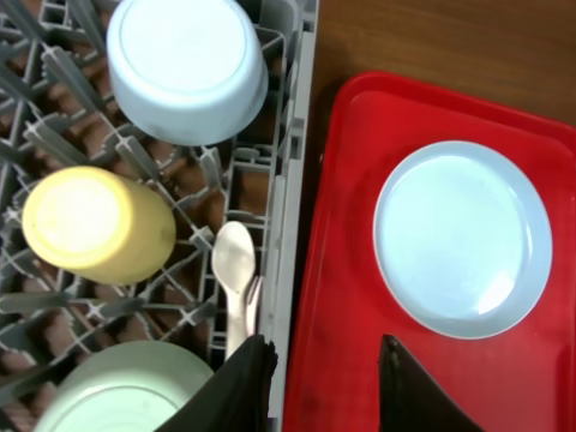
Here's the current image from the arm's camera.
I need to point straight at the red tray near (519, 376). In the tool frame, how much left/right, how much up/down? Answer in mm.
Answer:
The sideways and vertical offset from the gripper's axis to the red tray near (519, 376) is 184 mm right and 226 mm down.
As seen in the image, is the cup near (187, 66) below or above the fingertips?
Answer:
In the image, the cup near (187, 66) is above the fingertips.
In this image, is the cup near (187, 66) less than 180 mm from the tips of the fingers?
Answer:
no
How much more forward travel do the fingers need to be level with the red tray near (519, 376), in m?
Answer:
0.194 m along the approach axis.
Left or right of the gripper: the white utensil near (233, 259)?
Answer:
For the white utensil near (233, 259), it's left.
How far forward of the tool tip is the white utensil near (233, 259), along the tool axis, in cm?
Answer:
About 18.5 cm.
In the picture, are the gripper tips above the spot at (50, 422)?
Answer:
Yes.
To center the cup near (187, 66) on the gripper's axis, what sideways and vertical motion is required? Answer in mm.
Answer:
The alignment correction needed for the cup near (187, 66) in the gripper's frame is 92 mm left and 49 mm up.
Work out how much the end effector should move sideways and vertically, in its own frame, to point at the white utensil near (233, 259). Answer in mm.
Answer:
Move the gripper 72 mm left and 90 mm down.
